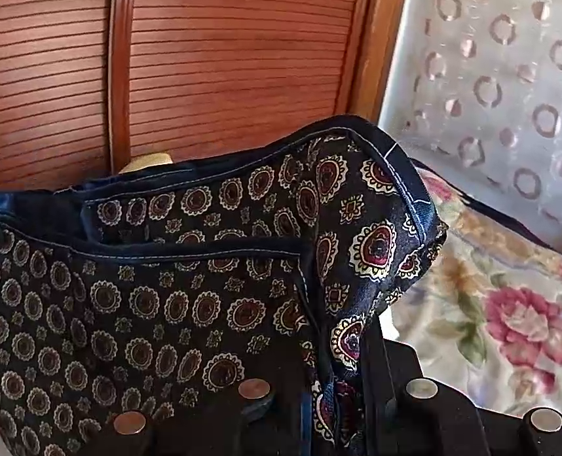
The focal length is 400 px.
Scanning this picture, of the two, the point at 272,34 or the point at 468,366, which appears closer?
the point at 468,366

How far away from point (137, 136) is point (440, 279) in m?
0.800

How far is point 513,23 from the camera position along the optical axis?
4.841ft

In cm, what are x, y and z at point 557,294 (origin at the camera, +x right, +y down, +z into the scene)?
(73.8, 19.3, 90.7)

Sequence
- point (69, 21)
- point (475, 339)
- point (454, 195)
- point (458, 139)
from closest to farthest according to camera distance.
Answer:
point (69, 21) < point (475, 339) < point (454, 195) < point (458, 139)

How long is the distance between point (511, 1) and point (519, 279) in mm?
1362

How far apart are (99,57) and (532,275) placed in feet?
3.955

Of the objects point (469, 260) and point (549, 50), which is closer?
point (469, 260)

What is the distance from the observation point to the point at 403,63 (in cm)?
201.8

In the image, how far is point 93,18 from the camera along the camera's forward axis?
678 millimetres

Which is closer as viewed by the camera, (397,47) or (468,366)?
(468,366)

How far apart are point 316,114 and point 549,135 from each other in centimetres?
114.6

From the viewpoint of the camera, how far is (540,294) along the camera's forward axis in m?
0.909

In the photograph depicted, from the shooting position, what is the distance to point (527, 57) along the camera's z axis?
4.873 ft

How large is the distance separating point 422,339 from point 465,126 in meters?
1.458

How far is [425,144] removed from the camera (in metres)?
2.076

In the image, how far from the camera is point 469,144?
1868mm

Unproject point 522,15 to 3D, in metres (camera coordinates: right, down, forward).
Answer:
(1.075, -0.980, 1.430)

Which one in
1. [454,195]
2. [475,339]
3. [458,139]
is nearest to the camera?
[475,339]

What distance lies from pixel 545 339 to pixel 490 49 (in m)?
1.452

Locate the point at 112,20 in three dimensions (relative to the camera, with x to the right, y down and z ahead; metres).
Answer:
(-0.359, -0.411, 0.701)

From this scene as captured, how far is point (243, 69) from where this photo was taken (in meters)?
0.984

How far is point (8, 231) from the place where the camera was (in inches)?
8.93
